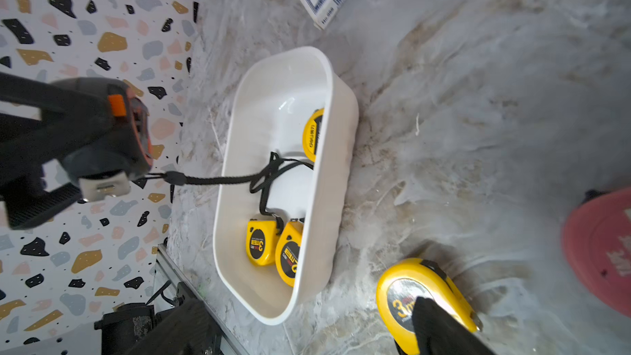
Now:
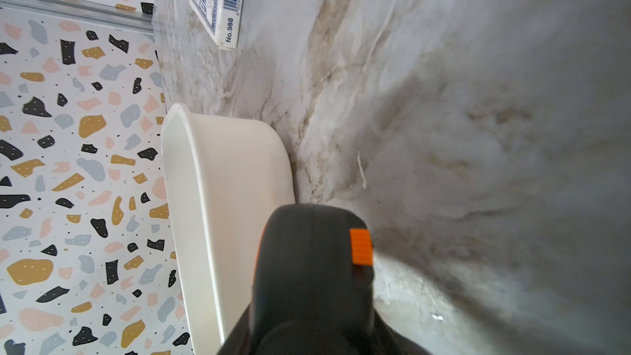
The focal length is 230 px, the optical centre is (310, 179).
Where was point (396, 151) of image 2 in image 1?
[445, 115]
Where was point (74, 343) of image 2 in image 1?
[23, 251]
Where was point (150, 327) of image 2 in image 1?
[106, 261]
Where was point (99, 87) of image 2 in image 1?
[131, 12]
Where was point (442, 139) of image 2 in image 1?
[474, 111]
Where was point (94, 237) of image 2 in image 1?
hidden
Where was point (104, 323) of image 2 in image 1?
[61, 241]
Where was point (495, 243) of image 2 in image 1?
[489, 161]
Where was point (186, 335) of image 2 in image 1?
[140, 279]
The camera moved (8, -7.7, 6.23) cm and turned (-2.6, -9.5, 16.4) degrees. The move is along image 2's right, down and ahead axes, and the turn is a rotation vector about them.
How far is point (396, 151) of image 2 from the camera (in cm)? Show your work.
Match in image 1: (445, 115)
Lens distortion: small
Without the rotation = (445, 115) rotated by (2.6, 9.5, -16.4) degrees = (475, 49)
Parallax in y = 49 − 151 = -102 px
Pixels from centre = 49 − 179 = -130 px
Depth = (focal length × move down − pixels from centre × move ahead) ÷ parallax = (230 × (-7.7) − (-130) × 6.23) ÷ (-102) = (-1771 − (-809.9)) ÷ (-102) = -961.1 ÷ (-102) = 9.4 cm
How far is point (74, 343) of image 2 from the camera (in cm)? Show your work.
Match in image 1: (23, 251)
Lens distortion: small, but non-square pixels can throw off triangulation
Depth ≈ 53.4 cm
